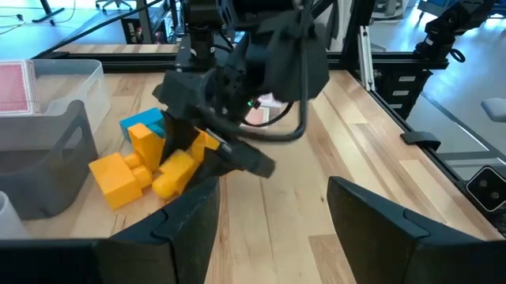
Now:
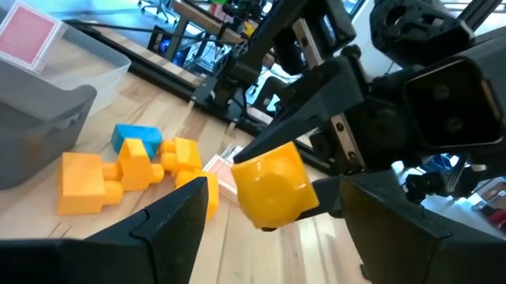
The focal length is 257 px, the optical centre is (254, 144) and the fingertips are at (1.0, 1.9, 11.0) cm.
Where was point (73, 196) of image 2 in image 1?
[112, 192]
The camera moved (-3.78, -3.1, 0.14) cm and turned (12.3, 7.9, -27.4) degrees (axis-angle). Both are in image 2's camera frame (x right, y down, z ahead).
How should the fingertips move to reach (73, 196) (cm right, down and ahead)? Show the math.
In image 1: (112, 192)
Lens distortion: small
Without the rotation = (112, 192) rotated by (-12.3, -7.9, 27.4) degrees = (35, 166)
Shift in x = 35 - 73 = -38 px
Pixels from centre = 35 - 254 = -219 px
Depth = (focal length × move right - pixels from centre × move ahead) / shift = (257 × (-3.78) - (-219) × 0.14) / (-38) = (-971.46 - (-30.66)) / (-38) = -940.8 / (-38) = 24.8 cm
Right of the camera ≈ -17.8 cm
Down from the camera ≈ 5.1 cm
Offset = (right, down, depth) - fingertips = (-17.8, 5.1, 24.8) - (1.0, 1.9, 11.0) = (-18.8, 3.2, 13.8) cm
Between the fingers? no
